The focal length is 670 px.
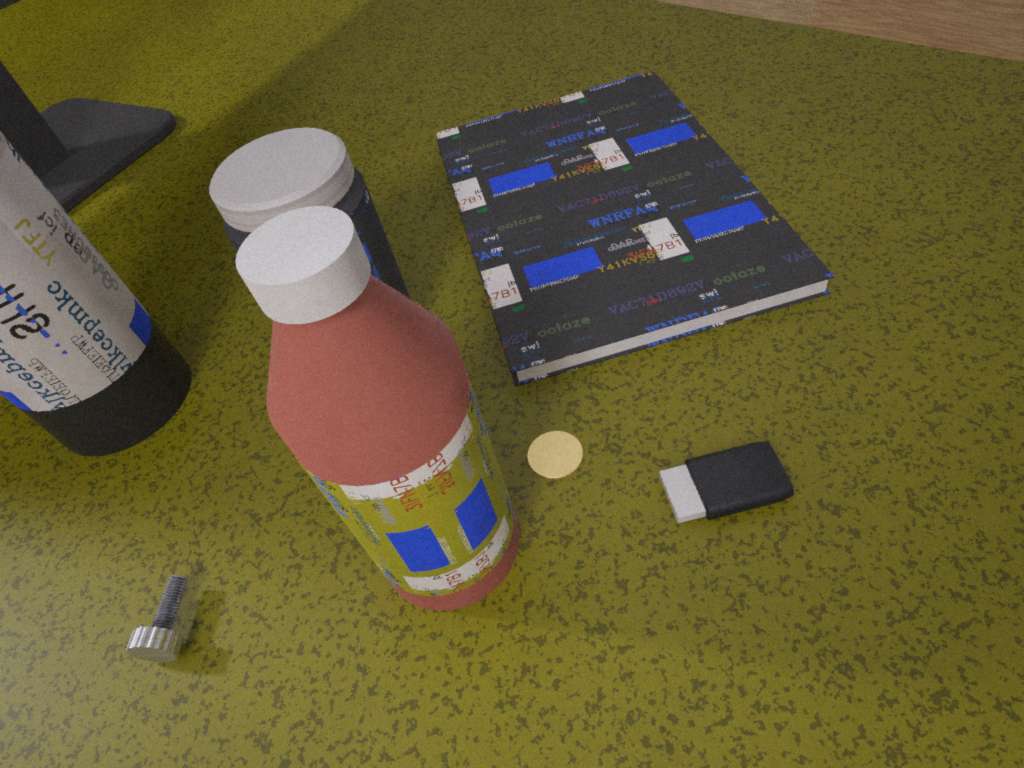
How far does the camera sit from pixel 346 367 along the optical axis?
0.573ft

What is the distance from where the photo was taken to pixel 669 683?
0.238 meters

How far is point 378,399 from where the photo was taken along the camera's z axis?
0.589ft

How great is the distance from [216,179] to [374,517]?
0.178 metres

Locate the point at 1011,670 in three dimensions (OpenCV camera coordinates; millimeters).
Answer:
(165, 95, 223)

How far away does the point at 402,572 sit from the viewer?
0.799 feet

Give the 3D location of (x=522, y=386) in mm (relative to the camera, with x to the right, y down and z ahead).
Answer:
(5, 1, 336)

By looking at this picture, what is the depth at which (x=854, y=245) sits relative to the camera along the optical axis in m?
0.360

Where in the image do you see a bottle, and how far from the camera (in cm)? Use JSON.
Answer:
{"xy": [380, 411], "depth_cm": 18.1}

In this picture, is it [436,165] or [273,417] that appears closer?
[273,417]

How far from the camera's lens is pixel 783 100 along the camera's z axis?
45.8 cm

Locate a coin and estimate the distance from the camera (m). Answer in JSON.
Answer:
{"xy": [555, 455], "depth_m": 0.305}

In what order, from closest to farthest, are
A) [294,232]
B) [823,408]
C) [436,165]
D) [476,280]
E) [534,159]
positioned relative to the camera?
1. [294,232]
2. [823,408]
3. [476,280]
4. [534,159]
5. [436,165]

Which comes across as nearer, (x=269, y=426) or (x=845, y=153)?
(x=269, y=426)

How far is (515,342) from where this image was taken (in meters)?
0.340

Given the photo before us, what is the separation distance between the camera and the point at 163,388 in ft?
1.168

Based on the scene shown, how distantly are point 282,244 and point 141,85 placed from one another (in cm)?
64.4

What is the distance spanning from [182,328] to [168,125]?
0.271 m

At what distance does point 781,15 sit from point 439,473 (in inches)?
103.20
